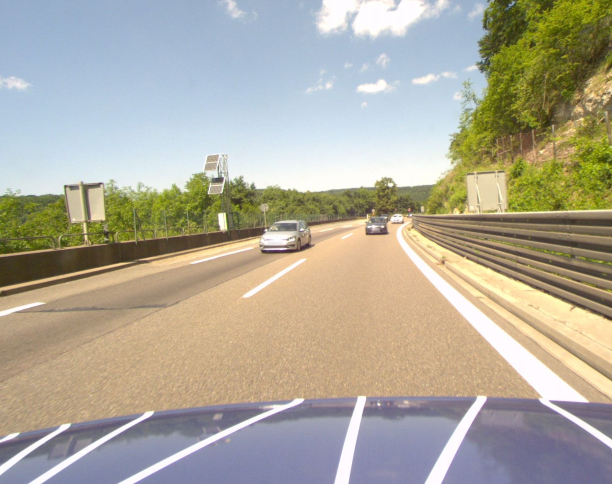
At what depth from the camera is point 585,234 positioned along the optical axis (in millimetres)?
4097

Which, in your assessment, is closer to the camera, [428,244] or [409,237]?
[428,244]

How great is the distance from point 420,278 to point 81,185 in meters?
11.2

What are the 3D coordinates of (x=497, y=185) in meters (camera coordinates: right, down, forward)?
(6.14, -1.80, 10.39)

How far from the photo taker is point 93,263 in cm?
1258

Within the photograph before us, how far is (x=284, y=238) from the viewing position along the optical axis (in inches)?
635

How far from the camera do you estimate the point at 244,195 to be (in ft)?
192

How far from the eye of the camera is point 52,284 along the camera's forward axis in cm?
1054

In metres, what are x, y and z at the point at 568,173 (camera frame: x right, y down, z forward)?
(10.42, -2.68, 12.42)

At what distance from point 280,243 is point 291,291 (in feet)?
25.7

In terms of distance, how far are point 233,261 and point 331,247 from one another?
572 centimetres

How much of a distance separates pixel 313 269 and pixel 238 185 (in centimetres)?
5246

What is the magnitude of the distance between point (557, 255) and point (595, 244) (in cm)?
108

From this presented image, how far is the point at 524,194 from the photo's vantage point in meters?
12.4

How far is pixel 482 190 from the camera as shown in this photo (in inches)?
418

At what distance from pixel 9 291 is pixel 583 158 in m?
17.3

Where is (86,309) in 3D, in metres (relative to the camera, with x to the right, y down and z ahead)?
(-4.21, 1.31, 7.92)

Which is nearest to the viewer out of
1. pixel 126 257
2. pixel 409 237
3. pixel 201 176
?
pixel 126 257

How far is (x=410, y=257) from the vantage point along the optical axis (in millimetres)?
12924

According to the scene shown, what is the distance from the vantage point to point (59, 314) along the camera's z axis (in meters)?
7.57

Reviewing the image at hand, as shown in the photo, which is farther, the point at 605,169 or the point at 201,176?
the point at 201,176

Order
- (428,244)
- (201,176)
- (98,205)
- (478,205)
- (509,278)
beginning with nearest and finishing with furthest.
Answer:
(509,278), (478,205), (98,205), (428,244), (201,176)

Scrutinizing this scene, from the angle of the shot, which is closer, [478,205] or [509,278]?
[509,278]
